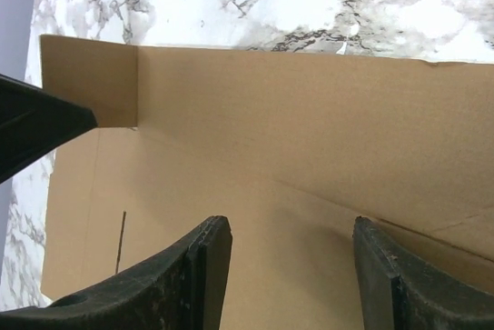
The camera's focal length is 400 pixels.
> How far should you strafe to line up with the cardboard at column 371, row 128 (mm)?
31 millimeters to the right, more or less.
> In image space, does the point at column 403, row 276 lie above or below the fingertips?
The point at column 403, row 276 appears below the fingertips in the image.
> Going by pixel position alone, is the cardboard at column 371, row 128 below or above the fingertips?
The cardboard at column 371, row 128 appears above the fingertips in the frame.
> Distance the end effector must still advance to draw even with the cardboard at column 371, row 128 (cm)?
3.2 centimeters more.
